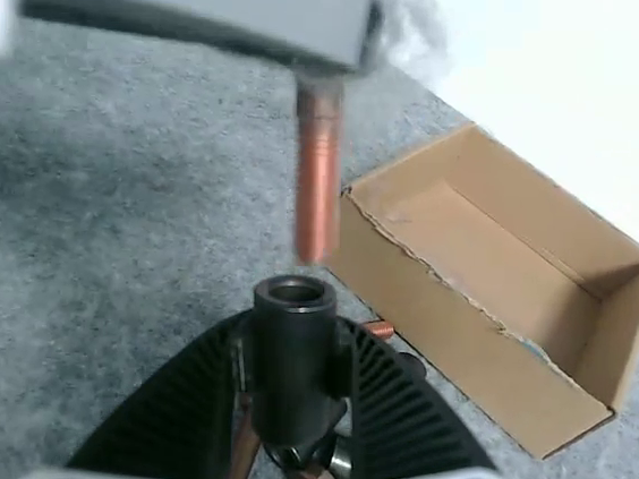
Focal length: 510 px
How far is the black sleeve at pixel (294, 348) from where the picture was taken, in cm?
11.3cm
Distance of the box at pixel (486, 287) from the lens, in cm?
31.4cm
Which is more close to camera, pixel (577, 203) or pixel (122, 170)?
Pixel (122, 170)
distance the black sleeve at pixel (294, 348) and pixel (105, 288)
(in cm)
14.4cm
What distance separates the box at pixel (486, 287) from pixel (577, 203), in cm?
8.3cm
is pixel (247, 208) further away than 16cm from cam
Yes
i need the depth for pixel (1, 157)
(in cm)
25.7cm
